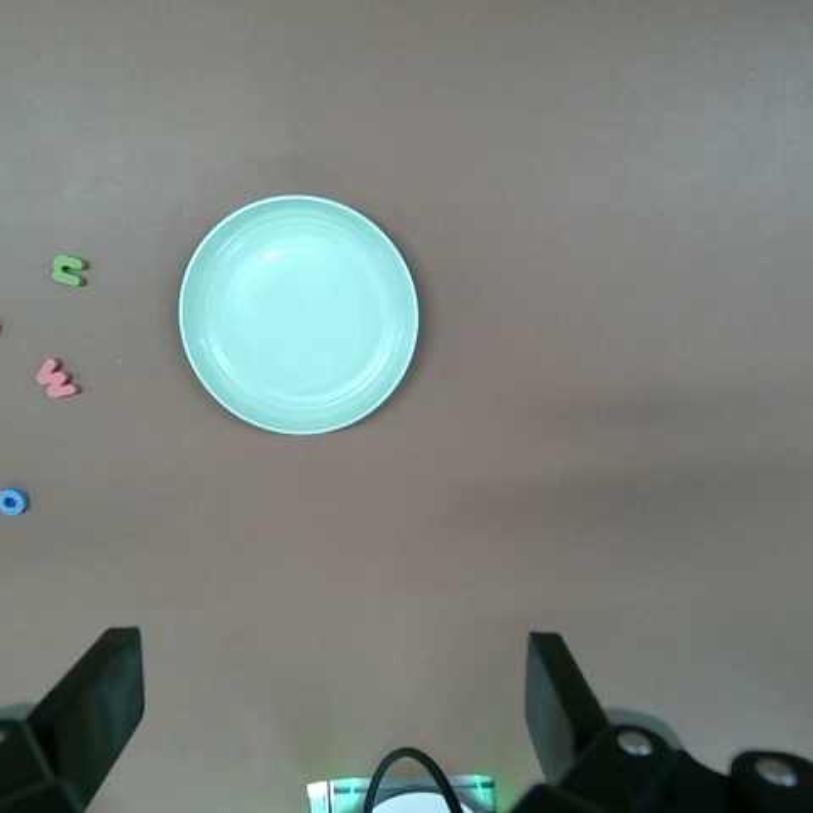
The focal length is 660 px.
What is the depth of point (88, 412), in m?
0.590
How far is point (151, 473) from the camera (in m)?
0.604
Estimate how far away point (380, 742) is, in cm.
67.5
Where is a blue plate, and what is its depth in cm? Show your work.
Pixel: (298, 297)
Endpoints: (213, 230), (383, 400)
Span in pixels = sqrt((383 - 213)^2 + (400 - 230)^2) = 240 px
True span: about 19.8 cm
Depth = focal length * true span / span in pixels = 660 * 19.8 / 240 = 54.5 cm
